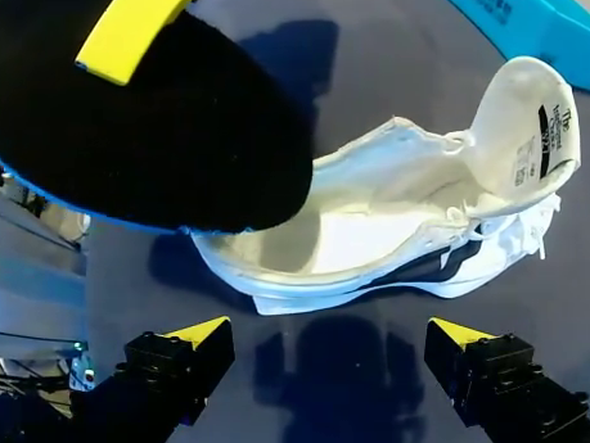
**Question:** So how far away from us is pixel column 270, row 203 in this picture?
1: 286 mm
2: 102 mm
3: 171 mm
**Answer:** 2

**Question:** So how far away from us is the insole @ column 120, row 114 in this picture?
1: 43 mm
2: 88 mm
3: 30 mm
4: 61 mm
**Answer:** 4

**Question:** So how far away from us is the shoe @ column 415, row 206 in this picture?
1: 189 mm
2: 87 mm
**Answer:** 1

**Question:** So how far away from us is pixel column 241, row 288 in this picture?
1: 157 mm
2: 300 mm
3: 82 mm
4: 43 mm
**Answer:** 1

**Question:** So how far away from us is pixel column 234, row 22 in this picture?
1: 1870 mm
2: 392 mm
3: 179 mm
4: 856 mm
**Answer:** 2

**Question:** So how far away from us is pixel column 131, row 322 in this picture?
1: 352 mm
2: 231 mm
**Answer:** 2

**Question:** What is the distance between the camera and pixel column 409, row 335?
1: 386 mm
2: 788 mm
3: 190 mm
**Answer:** 3

